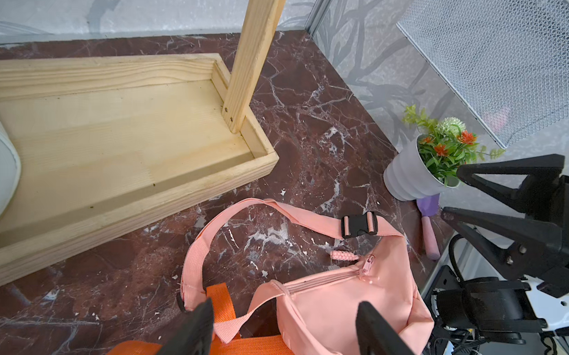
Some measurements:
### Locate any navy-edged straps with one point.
I'd need a view that shows the navy-edged straps, and this one doesn't.

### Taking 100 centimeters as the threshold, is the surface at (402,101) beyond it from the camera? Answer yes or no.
no

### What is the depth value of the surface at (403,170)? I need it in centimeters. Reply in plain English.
51.4 centimeters or so.

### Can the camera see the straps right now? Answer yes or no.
yes

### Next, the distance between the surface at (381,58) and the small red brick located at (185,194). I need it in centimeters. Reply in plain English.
This photo doesn't show any small red brick.

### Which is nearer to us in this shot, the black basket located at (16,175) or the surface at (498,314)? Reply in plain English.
I can't spot any black basket.

